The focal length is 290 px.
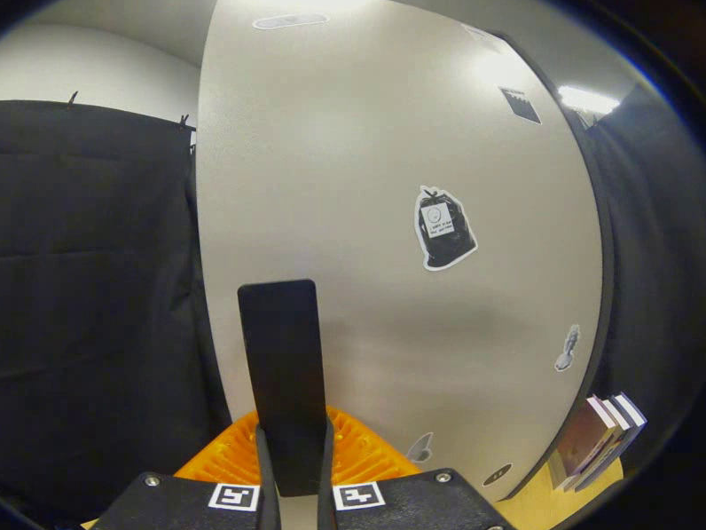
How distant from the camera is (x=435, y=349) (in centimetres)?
14.1

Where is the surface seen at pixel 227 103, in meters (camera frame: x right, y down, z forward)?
(-0.070, -0.117, 0.140)

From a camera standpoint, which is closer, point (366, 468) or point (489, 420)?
point (366, 468)

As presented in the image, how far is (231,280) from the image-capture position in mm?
141

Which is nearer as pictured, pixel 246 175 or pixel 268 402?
pixel 268 402

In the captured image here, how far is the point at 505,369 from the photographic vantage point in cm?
13.9

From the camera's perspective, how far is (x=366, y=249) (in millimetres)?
140

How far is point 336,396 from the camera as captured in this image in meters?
0.14

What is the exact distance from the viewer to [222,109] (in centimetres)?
14.0

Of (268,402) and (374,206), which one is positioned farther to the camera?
(374,206)

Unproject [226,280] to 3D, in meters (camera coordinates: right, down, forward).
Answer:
(-0.065, 0.009, 0.141)

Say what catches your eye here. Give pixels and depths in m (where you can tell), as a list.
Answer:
- dark square sticker (521, 106)
- white wall (81, 67)
- black bag-shaped sticker (443, 228): 0.139 m
- cabinet door (365, 177): 0.138 m

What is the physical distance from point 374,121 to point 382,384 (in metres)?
0.16

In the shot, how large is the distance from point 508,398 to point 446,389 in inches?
1.78

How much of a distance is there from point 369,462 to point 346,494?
1.07 inches

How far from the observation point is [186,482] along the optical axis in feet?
0.16

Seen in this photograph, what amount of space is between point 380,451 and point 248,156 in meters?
0.17

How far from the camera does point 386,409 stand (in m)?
0.14
